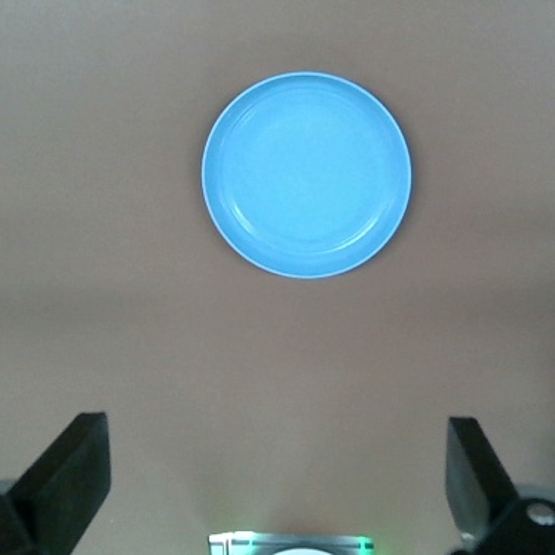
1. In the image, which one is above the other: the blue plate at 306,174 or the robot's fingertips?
The blue plate at 306,174 appears above the robot's fingertips in the image.
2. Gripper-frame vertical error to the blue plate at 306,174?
You'd move 59 mm up.
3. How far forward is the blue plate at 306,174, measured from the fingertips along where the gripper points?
The blue plate at 306,174 is 413 mm ahead.
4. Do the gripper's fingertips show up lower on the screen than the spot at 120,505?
No.
